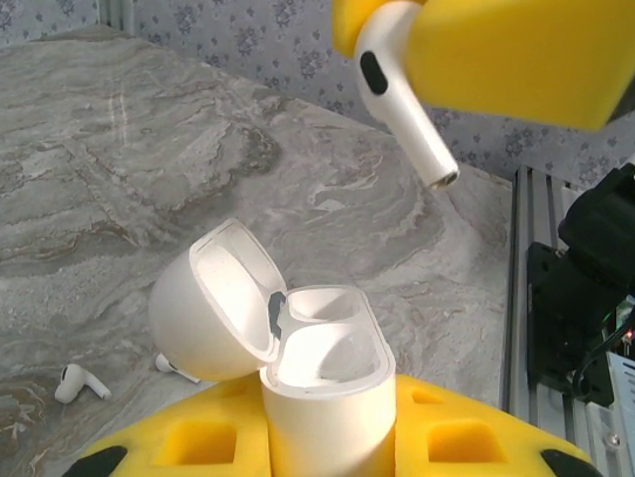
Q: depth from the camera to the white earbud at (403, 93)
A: 7.1cm
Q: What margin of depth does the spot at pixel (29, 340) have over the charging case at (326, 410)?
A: 24.8cm
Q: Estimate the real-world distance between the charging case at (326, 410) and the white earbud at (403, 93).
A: 4.9cm
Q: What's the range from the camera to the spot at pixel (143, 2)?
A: 78.2cm
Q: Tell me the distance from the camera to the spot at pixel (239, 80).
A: 70.2cm
